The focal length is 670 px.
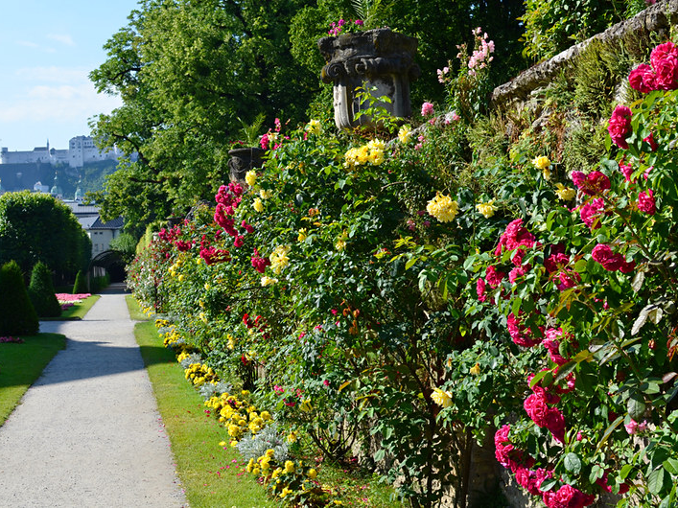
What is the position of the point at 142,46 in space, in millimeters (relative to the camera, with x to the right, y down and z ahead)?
(-7475, -7893, 25187)

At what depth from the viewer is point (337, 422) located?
4473 mm

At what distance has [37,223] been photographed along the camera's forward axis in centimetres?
4133

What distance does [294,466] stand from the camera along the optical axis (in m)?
4.78

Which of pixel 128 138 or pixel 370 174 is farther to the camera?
pixel 128 138

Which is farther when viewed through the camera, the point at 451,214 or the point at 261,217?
the point at 261,217

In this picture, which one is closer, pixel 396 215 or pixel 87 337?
pixel 396 215

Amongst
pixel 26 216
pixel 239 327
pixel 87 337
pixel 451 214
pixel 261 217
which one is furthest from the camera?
pixel 26 216

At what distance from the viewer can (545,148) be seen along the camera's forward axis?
322 centimetres

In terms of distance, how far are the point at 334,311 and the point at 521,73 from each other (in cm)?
169

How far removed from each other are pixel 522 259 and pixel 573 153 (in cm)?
94

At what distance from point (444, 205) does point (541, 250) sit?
0.92 m

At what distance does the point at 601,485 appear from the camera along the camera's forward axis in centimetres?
229

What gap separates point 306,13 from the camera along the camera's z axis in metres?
18.1

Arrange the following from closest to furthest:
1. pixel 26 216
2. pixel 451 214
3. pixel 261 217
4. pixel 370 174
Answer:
1. pixel 451 214
2. pixel 370 174
3. pixel 261 217
4. pixel 26 216

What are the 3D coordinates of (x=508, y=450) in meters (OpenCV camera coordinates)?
(0.69, 0.80, 2.73)

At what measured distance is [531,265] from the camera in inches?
92.0

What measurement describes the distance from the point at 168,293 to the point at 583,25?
1102 cm

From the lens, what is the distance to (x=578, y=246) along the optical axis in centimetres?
248

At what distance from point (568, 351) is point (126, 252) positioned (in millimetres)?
51115

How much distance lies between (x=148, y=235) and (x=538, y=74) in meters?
26.7

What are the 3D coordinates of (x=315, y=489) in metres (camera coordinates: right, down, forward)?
(-0.16, 1.60, 4.51)

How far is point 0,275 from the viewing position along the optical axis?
16123mm
